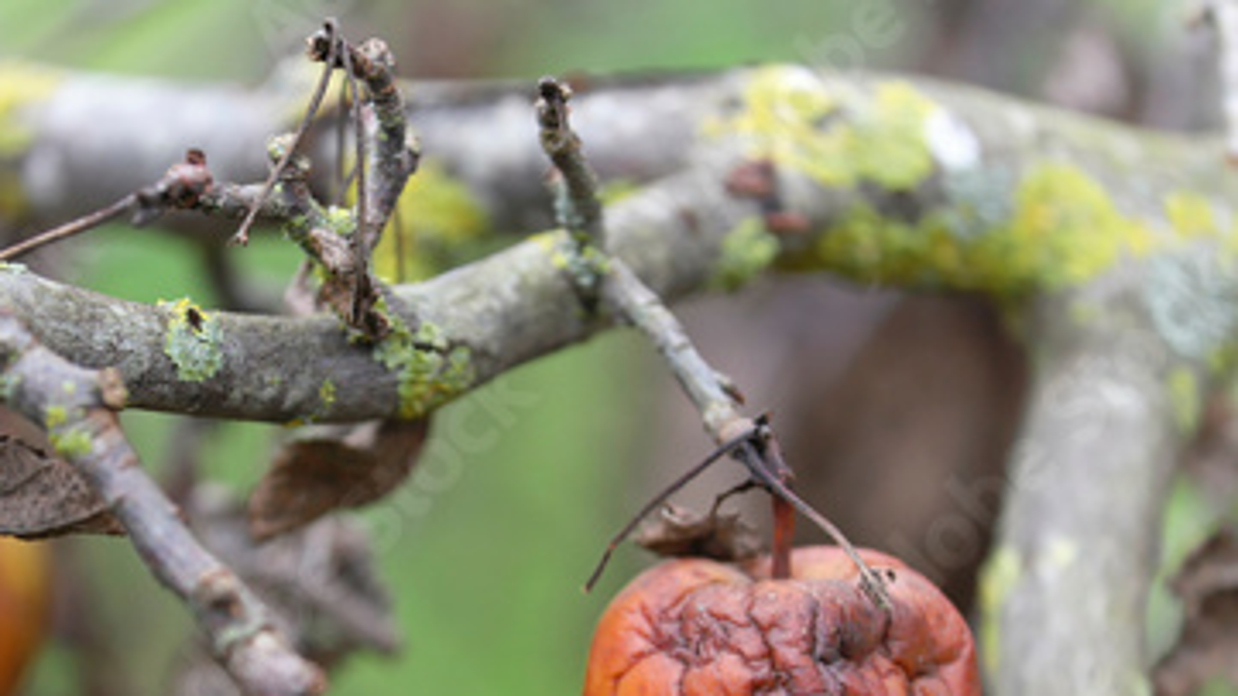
The depth of the spot at (x=1205, y=348) is 18 inches.
The photo places the thin twig at pixel (x=673, y=351) at a depth of 14 inches.
In this photo, of the spot at (x=193, y=341) and the spot at (x=721, y=231), the one closer to the camera is the spot at (x=193, y=341).
The depth at the spot at (x=855, y=210) is 18 inches.
Taking depth into account, the thin twig at pixel (x=673, y=351) and the spot at (x=855, y=210) are 5 inches apart.
